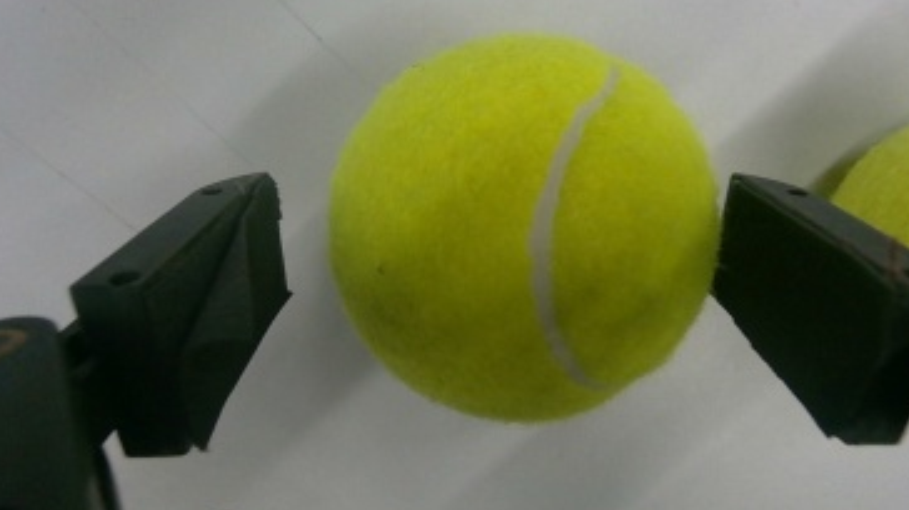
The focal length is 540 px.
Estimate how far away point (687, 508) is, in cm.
16.8
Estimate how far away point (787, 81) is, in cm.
13.2
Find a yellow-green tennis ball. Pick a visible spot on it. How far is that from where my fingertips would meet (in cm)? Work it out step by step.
Where the fingertips would meet: at (498, 214), depth ~ 10.8 cm
Yellow-green tennis ball: at (523, 206), depth ~ 7.1 cm
Ahead = object depth - fingertip depth = 7.1 - 10.8 = -3.7 cm
Right of the fingertips ~ 0.2 cm
Down from the fingertips ~ 0.0 cm
Total distance = sqrt(ahead**2 + right**2 + down**2) = sqrt((-3.7)**2 + 0.2**2 + 0.0**2) = 3.7 cm
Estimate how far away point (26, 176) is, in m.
0.114
